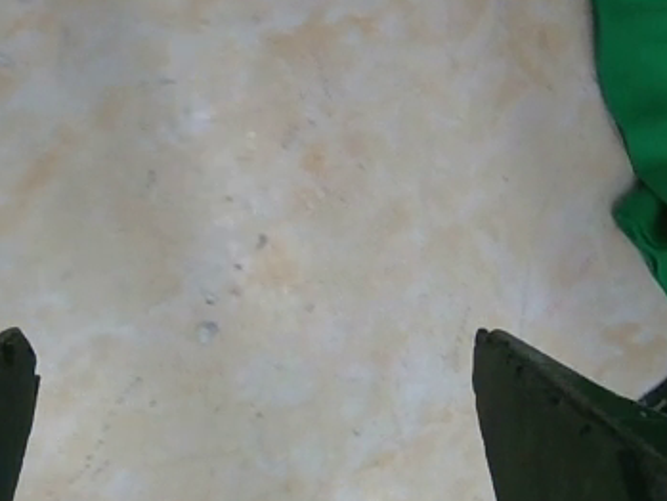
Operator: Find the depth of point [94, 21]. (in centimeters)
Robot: Its depth is about 26.3 cm.
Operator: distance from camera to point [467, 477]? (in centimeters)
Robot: It's 38.2 cm away.
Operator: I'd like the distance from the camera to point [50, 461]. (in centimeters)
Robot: Its depth is about 27.6 cm.
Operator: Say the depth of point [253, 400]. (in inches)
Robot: The camera is 12.4 in from point [253, 400].
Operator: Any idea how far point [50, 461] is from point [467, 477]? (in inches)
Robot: Roughly 8.1 in in a straight line.
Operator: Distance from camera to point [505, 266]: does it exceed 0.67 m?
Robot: No
